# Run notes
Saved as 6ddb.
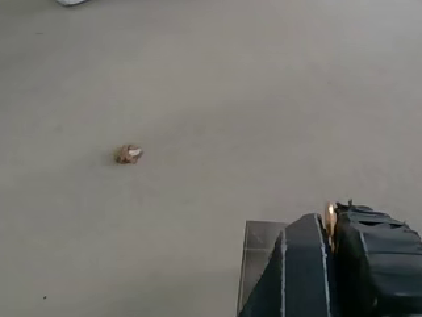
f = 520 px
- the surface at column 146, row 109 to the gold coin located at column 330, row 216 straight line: 117 mm
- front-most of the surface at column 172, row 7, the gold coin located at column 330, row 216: the gold coin located at column 330, row 216
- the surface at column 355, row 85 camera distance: 201 mm
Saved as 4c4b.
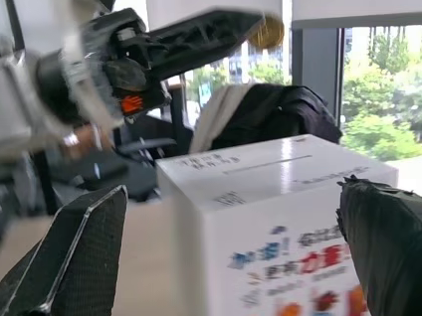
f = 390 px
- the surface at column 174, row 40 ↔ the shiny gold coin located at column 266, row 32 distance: 63 mm
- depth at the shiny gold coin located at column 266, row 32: 250 mm
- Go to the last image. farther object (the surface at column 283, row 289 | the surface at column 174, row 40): the surface at column 283, row 289
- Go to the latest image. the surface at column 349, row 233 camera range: 102 mm
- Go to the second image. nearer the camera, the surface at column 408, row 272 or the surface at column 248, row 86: the surface at column 408, row 272
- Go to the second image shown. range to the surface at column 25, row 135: 233 mm
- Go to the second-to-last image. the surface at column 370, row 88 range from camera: 198 mm
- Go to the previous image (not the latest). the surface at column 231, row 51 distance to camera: 222 mm
